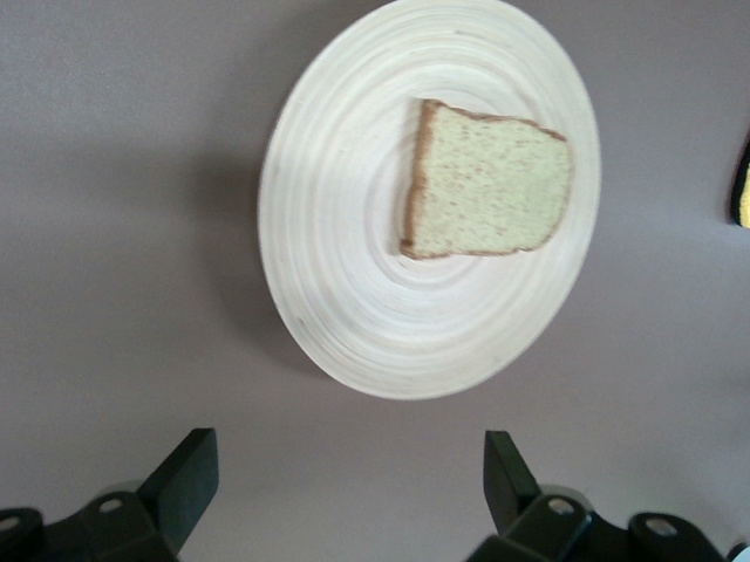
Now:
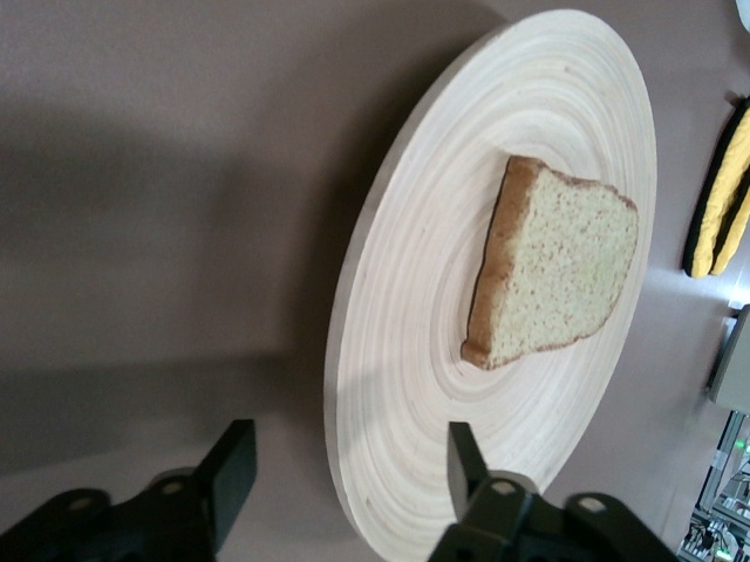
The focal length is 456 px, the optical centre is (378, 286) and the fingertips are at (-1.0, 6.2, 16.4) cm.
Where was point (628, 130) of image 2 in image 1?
[549, 74]
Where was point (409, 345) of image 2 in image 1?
[342, 232]
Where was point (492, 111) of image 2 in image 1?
[391, 67]
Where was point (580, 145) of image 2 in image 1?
[501, 90]
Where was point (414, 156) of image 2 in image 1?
[305, 98]
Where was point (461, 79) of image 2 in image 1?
[339, 44]
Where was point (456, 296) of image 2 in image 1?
[389, 205]
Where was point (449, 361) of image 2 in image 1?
[388, 253]
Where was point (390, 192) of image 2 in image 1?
[287, 120]
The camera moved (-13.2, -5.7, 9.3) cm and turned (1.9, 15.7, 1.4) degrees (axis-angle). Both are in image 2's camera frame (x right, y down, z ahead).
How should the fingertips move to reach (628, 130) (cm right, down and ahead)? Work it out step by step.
Same point in image 1: (549, 74)
Lens distortion: small
Corrected for the turn = (549, 74) rotated by (-1.9, -15.7, -1.4) degrees = (411, 102)
Disparity in x = 411 − 628 = -217 px
Pixels from centre = 411 − 378 = 33 px
Depth = (focal length × move right − pixels from centre × move ahead) ÷ disparity = (456 × (-13.2) − 33 × 9.3) ÷ (-217) = (-6019.2 − 306.9) ÷ (-217) = -6326.1 ÷ (-217) = 29.2 cm
Right of the camera ≈ 16.2 cm
Down from the camera ≈ -10.1 cm
Offset = (right, down, depth) − fingertips = (16.2, -10.1, 29.2) − (-1.0, 6.2, 16.4) = (17.2, -16.3, 12.8) cm
Is that point where the fingertips would close? no
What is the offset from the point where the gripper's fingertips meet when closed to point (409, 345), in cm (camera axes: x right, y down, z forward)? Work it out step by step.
Same point in image 1: (342, 232)
Lens distortion: small
Corrected for the turn = (342, 232) rotated by (-1.9, -15.7, -1.4) degrees = (209, 247)
Disparity in x = 209 − 409 = -200 px
Pixels from centre = 209 − 378 = -169 px
Depth = (focal length × move right − pixels from centre × move ahead) ÷ disparity = (456 × (-13.2) − (-169) × 9.3) ÷ (-200) = (-6019.2 − (-1571.7)) ÷ (-200) = -4447.5 ÷ (-200) = 22.2 cm
Right of the camera = (x − centre x) × depth ÷ focal length = (409 − 378) × 22.2 ÷ 456 = 1.5 cm
Down from the camera = (y − centre y) × depth ÷ focal length = (345 − 286) × 22.2 ÷ 456 = 2.9 cm
Offset = (right, down, depth) − fingertips = (1.5, 2.9, 22.2) − (-1.0, 6.2, 16.4) = (2.5, -3.3, 5.8) cm
Is that point where the fingertips would close? no
